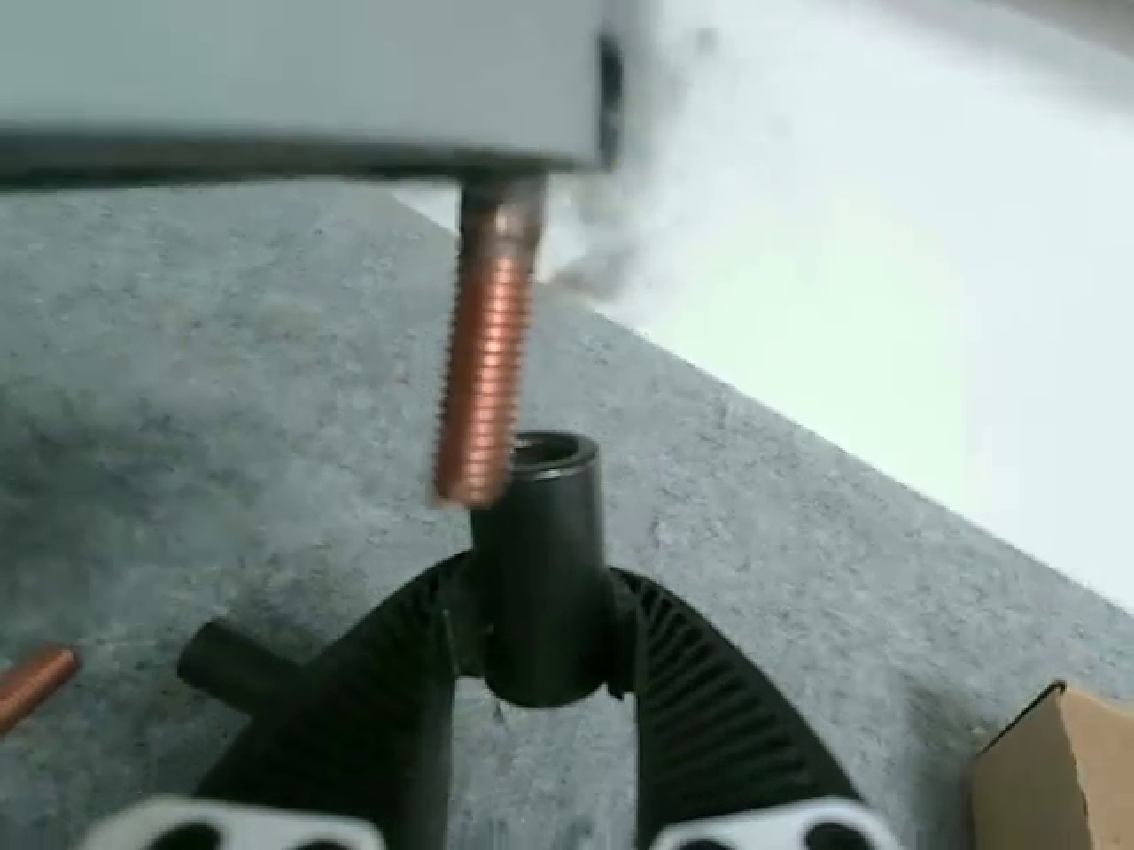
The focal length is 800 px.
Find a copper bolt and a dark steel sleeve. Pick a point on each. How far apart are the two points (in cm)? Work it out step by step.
Copper bolt: pixel (502, 211), depth: about 8.6 cm
Dark steel sleeve: pixel (544, 592), depth: about 11.0 cm
Difference across the image: about 4.6 cm
Depth difference = 11.0 - 8.6 = 2.4 cm
Total distance = sqrt(difference across the image^2 + depth difference^2) = sqrt(4.6^2 + 2.4^2) = 5.2 cm
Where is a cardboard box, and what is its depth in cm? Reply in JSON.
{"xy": [1053, 778], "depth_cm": 23.1}
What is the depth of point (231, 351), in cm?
32.7
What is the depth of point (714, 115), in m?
0.415
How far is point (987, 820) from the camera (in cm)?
25.1
